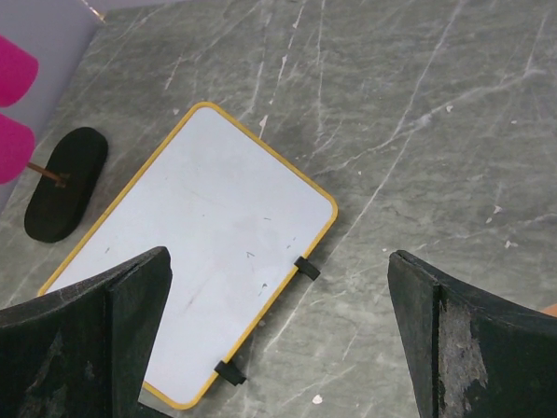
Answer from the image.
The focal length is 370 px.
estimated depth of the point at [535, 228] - 375 millimetres
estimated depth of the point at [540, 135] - 408 millimetres
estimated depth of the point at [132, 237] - 414 millimetres
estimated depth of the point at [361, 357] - 390 millimetres
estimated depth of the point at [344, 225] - 454 millimetres
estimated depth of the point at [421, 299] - 112 millimetres
